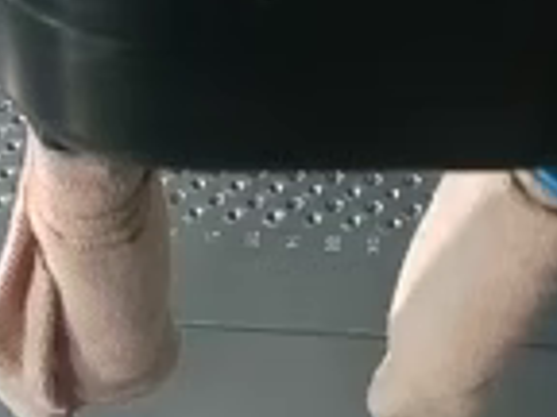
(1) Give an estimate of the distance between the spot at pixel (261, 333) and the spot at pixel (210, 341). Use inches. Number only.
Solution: 0.9
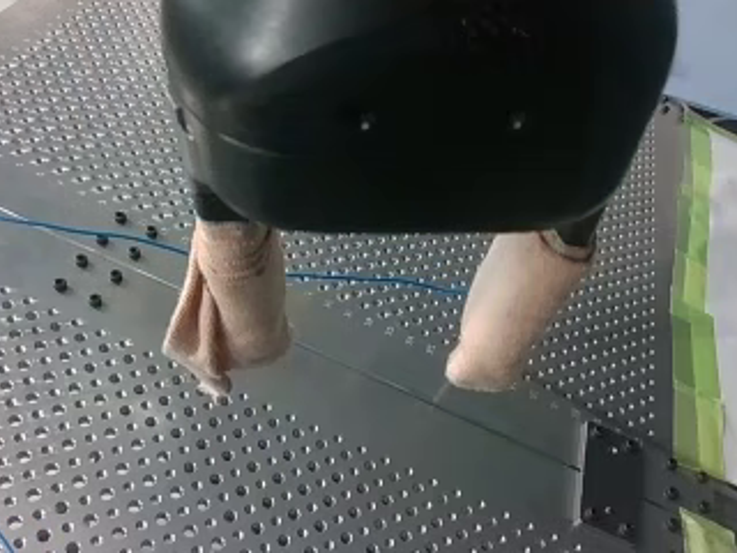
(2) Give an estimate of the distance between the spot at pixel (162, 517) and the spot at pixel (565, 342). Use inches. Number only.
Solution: 16.0
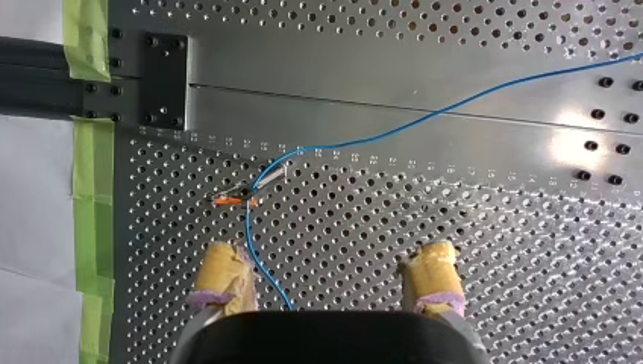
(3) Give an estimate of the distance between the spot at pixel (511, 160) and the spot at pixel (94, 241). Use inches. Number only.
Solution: 18.9
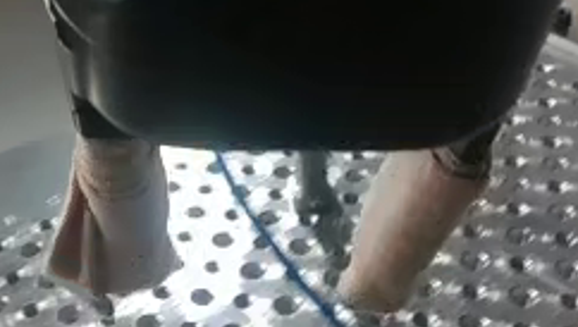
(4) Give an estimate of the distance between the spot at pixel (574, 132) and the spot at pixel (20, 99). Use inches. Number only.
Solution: 10.0
